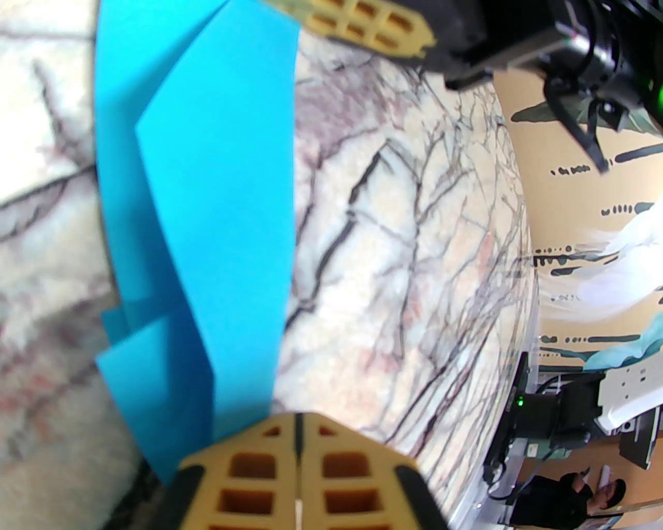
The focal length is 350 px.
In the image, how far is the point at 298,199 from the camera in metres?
0.11

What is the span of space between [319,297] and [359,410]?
0.169 ft

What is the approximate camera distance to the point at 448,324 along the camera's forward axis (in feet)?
0.61

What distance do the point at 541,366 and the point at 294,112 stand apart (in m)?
0.81

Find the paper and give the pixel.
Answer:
(217, 207)

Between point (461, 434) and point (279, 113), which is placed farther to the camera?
point (461, 434)

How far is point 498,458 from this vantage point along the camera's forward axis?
293 millimetres

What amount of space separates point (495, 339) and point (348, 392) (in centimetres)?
22.7

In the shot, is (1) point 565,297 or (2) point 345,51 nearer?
(2) point 345,51

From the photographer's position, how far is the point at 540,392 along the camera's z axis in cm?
58.2

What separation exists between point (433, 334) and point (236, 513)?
142 millimetres

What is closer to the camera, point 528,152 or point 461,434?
point 461,434

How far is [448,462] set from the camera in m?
0.20

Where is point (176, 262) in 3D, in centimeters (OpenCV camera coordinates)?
(-2.6, 0.2, 7.1)

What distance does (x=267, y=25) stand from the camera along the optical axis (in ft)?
0.31

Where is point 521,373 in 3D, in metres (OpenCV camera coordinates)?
(0.299, 0.161, 0.371)

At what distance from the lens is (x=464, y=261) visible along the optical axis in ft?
0.69

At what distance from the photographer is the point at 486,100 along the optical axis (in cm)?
34.1
